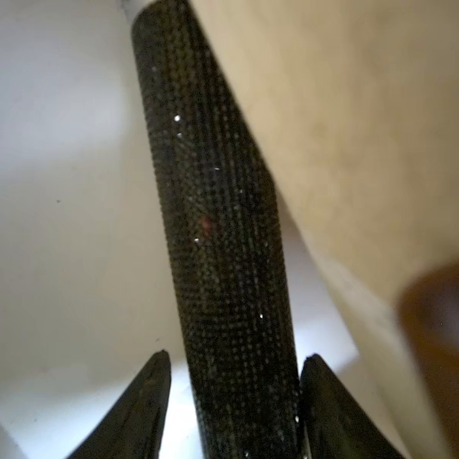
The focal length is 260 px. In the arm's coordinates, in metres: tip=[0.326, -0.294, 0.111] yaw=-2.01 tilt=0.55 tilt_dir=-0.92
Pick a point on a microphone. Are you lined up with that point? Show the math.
Microphone: at (213, 218)
Where the gripper would land: (232, 367)
Gap right in the image: about -0.011 m
Gap up in the image: about 0.052 m
Image right, in the arm's axes = (cos(yaw), sin(yaw)) = (cos(-2.01), sin(-2.01)) = (-0.425, -0.905)
Image up, in the arm's axes = (-sin(yaw), cos(yaw)) = (0.905, -0.425)
Move = gap right * image right + gap up * image up = -0.011 * (-0.425, -0.905) + 0.052 * (0.905, -0.425) = (0.052, -0.012) m
Goal = tip + move = (0.326, -0.294) + (0.052, -0.012) = (0.378, -0.306) m
Distance to move = sqrt(0.052^2 + (-0.012)^2) = 0.053 m
Lined up (within 0.02 m)? 0.053 >= 0.02, so no
